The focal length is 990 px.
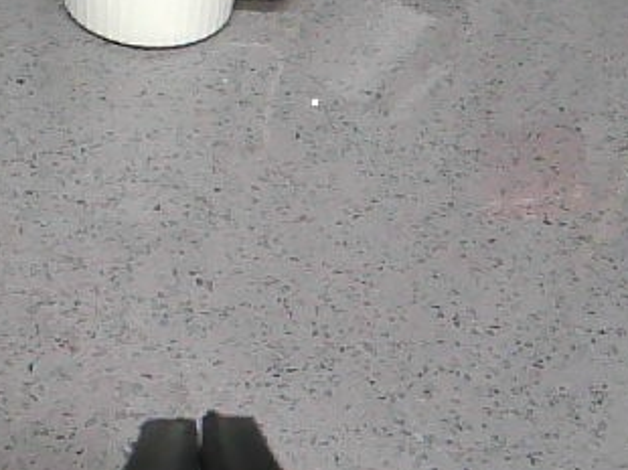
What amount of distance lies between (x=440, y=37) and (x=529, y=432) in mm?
223

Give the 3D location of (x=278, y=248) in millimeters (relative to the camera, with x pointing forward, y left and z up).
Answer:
(346, 12, -5)

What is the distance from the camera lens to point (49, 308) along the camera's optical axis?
0.306 meters

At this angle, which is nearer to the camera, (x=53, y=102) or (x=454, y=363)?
(x=454, y=363)

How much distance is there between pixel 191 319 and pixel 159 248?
3.4cm

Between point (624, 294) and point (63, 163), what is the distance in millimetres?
203

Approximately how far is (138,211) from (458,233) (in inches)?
4.54

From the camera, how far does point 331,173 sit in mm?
382

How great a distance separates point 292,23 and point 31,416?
0.804 feet

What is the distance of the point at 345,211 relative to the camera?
367mm

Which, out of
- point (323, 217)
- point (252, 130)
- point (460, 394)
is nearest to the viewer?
point (460, 394)

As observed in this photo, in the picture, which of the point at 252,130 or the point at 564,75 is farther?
the point at 564,75

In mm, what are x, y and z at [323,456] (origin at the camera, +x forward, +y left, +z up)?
(283, -2, -63)

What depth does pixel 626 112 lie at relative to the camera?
45.0cm

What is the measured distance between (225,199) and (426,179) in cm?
8.0

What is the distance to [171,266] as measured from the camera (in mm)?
329

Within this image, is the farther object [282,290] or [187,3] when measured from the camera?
[187,3]

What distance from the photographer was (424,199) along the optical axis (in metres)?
0.380

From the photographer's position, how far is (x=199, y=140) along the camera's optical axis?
0.383 metres

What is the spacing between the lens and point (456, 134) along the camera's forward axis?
41.5 cm

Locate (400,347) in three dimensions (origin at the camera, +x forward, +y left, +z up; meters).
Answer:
(0.321, -0.027, -0.036)

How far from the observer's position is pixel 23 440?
0.269 metres

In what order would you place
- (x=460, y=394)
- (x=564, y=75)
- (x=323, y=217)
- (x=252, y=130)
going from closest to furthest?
1. (x=460, y=394)
2. (x=323, y=217)
3. (x=252, y=130)
4. (x=564, y=75)
